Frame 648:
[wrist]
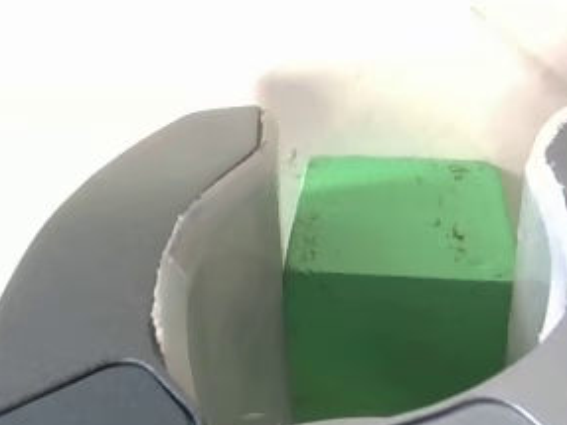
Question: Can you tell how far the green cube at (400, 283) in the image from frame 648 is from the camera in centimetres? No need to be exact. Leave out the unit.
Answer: 12

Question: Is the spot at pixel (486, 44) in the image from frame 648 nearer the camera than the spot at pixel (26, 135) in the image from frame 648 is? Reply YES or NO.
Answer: YES

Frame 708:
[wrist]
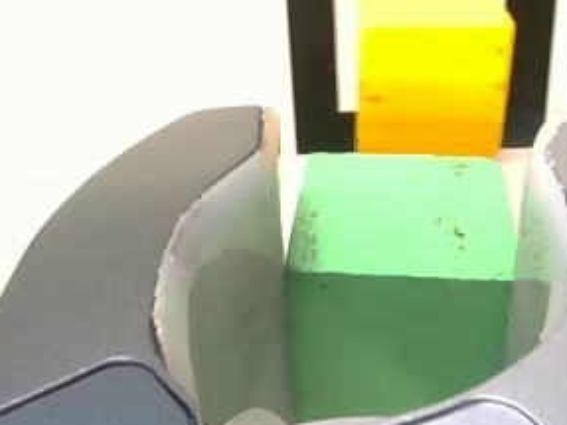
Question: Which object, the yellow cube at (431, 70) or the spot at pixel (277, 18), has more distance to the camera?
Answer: spot at pixel (277, 18)

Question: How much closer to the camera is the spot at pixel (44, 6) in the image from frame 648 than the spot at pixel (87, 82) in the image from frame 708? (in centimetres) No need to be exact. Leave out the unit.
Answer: 15

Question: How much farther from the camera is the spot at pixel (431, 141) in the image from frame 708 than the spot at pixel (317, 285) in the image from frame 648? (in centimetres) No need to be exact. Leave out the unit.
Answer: 10

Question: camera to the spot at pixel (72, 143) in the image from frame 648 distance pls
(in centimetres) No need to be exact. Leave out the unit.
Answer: 17

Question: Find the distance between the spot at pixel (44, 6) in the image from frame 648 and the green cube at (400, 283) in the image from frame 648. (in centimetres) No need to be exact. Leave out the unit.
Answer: 9

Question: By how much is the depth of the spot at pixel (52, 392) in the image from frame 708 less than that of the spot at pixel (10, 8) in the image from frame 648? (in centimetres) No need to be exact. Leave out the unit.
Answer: 8

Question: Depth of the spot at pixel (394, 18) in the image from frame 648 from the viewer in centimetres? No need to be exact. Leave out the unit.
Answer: 14

